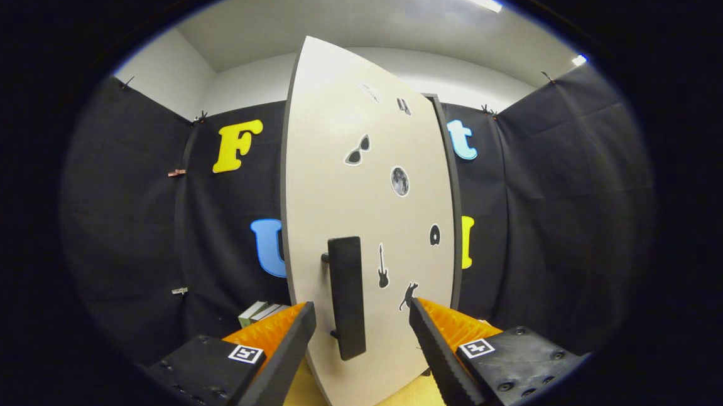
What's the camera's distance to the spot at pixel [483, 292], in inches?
Somewhere near 33 in.
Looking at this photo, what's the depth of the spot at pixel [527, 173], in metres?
The spot at pixel [527, 173] sits about 0.79 m away.
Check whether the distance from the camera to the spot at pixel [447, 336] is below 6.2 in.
yes
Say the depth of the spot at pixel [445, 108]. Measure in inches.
38 in.
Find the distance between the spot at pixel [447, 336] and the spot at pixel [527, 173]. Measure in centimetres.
I get 110 cm.
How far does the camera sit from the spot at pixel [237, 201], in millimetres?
731 mm or so.
